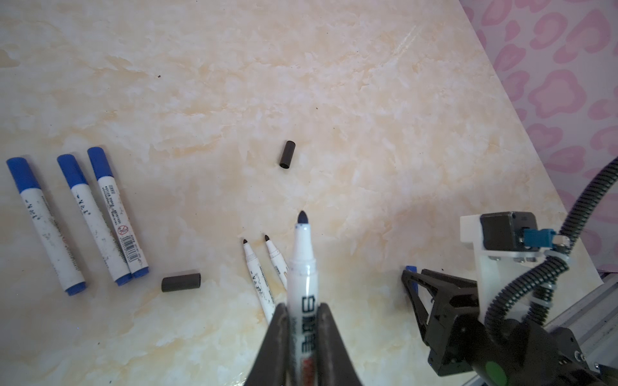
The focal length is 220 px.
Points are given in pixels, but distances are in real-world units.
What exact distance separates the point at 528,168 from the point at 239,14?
1.982 feet

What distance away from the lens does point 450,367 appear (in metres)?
0.197

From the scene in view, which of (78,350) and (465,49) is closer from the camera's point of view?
(78,350)

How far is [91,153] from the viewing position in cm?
22.6

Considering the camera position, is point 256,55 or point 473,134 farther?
point 473,134

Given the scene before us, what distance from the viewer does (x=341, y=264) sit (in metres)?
0.278

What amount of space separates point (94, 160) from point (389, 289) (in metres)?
0.370

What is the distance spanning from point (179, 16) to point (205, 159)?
0.699 ft

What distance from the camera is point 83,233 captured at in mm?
215

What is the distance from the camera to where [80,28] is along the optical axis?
27.1 centimetres

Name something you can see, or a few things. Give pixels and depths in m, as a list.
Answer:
- white pen (303,261): 0.086 m

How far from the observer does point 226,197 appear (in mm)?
262

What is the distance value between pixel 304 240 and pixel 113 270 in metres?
0.219

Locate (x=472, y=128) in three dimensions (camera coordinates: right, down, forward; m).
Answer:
(0.337, -0.118, 0.423)

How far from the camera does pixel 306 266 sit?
86 mm

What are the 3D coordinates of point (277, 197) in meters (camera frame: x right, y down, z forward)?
(-0.030, 0.006, 0.279)

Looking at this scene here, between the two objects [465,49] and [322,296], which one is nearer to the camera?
[322,296]

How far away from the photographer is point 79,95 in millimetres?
249
